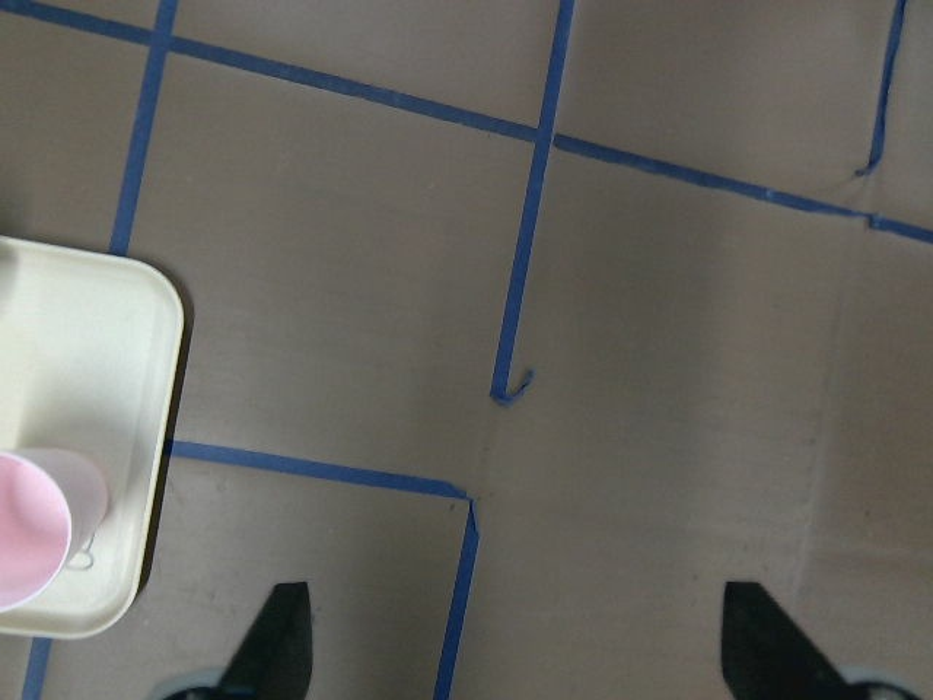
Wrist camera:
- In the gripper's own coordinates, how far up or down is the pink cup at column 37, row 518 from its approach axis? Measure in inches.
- 2.5 inches down.
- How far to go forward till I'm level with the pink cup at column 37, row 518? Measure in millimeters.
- 220 millimeters.
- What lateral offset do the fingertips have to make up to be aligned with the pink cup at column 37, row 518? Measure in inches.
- 10.4 inches to the left.
